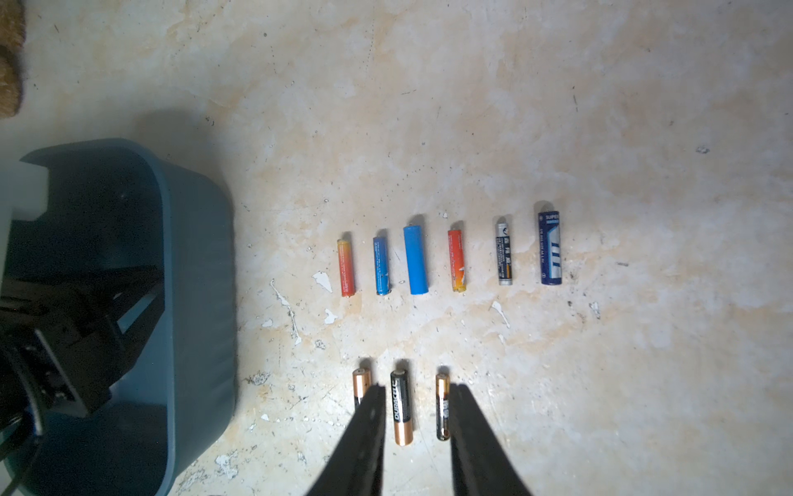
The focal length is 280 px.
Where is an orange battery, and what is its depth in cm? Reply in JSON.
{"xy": [455, 234], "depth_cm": 20.6}
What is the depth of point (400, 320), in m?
0.222
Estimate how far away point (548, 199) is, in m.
0.203
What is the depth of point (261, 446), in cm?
24.4
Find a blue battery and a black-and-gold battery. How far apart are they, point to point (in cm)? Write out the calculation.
Blue battery: pixel (414, 240), depth ≈ 20.9 cm
Black-and-gold battery: pixel (400, 388), depth ≈ 20.9 cm
Difference in the image plane ≈ 10.4 cm
Depth difference = 20.9 - 20.9 = 0.0 cm
Total distance = √(difference in the image plane² + depth difference²) = √(10.4² + 0.0²) = 10.4 cm
